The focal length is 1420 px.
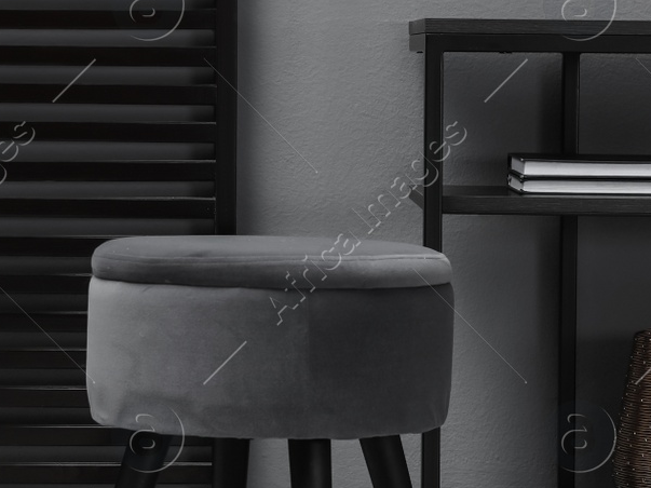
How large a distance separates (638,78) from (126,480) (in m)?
0.98

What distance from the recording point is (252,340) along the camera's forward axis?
1565 millimetres

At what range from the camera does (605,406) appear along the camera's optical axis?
2.13 m

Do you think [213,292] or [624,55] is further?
[624,55]

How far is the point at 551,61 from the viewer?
6.90 feet

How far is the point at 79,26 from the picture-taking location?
2086 mm

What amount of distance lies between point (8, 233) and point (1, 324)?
13 cm

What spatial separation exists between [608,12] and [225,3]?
1.88 feet

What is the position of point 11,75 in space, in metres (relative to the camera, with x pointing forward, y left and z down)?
(2.09, 0.46, -0.25)

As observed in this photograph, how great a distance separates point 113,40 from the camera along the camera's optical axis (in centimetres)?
209

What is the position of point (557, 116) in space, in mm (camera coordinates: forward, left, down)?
(2110, -348, -192)

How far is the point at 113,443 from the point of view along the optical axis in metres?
2.13

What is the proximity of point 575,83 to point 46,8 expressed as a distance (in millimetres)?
779

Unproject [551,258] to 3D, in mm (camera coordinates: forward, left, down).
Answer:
(2129, -341, 22)

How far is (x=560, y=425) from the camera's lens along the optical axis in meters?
2.11

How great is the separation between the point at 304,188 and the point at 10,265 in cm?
45

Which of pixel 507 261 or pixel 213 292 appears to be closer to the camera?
pixel 213 292

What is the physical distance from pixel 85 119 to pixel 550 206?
714mm

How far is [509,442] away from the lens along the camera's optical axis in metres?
2.15

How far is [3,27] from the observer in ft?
6.83

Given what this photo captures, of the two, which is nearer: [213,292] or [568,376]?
[213,292]
